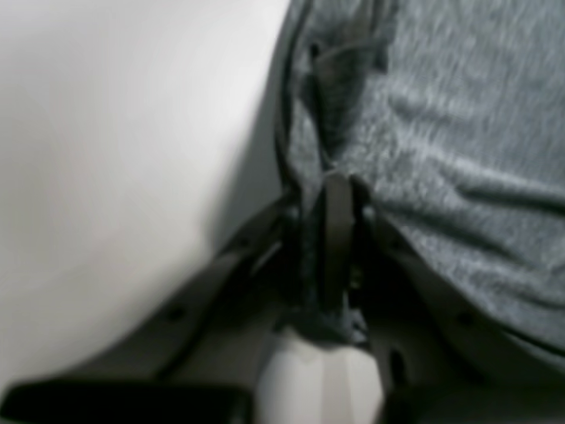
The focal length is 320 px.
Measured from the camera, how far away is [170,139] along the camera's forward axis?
117 millimetres

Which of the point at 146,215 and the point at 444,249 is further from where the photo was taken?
the point at 444,249

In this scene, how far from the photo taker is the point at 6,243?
0.100 m

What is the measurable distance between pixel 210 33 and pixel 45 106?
0.060 m

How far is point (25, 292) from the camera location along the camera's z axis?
0.101 m

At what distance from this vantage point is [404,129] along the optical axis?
6.15 inches

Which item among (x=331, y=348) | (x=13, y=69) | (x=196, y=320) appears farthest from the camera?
(x=331, y=348)

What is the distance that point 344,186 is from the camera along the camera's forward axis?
0.338ft

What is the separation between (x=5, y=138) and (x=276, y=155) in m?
0.082

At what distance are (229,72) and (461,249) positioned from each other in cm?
14.3

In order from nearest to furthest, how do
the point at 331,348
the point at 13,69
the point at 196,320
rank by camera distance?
the point at 196,320, the point at 13,69, the point at 331,348

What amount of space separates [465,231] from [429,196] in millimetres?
32

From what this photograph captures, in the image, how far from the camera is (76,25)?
109mm

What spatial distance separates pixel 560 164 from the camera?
204 mm

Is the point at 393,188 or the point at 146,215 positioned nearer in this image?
the point at 146,215

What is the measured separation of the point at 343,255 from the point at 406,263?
0.026m

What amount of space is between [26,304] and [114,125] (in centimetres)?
6.0

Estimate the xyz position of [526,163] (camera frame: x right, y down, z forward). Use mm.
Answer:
(159, -32, 191)

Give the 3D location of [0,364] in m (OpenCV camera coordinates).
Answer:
(-0.080, 0.044, 0.099)

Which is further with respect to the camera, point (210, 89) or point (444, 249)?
point (444, 249)

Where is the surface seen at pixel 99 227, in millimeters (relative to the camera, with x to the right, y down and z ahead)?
(-57, 5, 108)

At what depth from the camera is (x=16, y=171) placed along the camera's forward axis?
101 mm

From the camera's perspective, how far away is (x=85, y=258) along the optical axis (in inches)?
4.19
